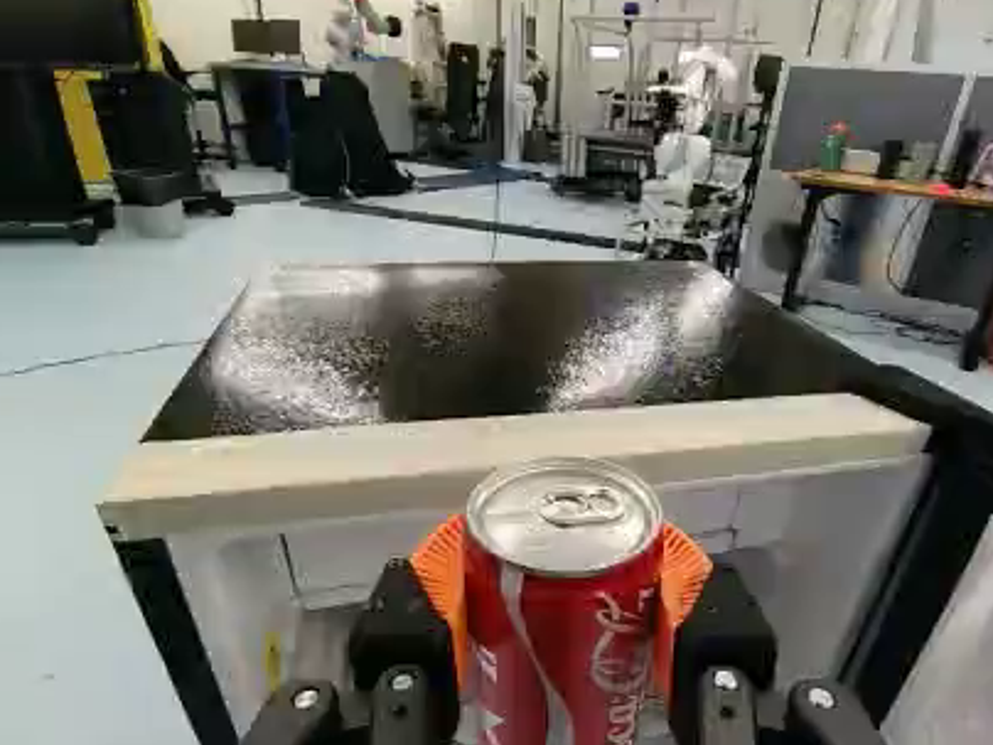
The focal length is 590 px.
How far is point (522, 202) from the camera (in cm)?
580.9
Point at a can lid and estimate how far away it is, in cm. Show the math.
Position in the image: (564, 515)
Edge pixels: (465, 517), (659, 517)
Apparent size = 659 - 465 = 194 px
Physical size ≈ 5.2 cm
Distance from the camera = focal length × physical size / apparent size = 590 × 5.2 / 194 = 15.8 cm
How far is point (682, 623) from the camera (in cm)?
14.1
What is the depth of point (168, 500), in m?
0.256
